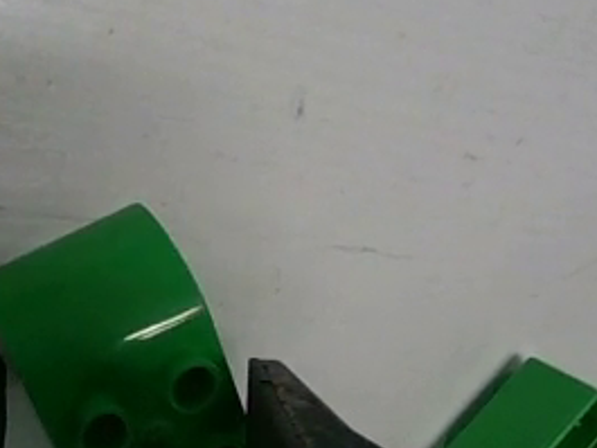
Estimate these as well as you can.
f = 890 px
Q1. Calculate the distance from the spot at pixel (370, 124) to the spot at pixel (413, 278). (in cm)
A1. That's roughly 3.4 cm.

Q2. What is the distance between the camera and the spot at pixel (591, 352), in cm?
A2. The depth is 21.7 cm.

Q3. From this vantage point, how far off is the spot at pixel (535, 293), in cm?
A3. About 20.3 cm.

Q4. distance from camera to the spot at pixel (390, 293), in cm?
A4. Maybe 18.3 cm.

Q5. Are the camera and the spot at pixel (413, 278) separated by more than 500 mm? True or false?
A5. False.

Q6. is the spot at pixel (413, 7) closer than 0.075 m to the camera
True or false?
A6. False.

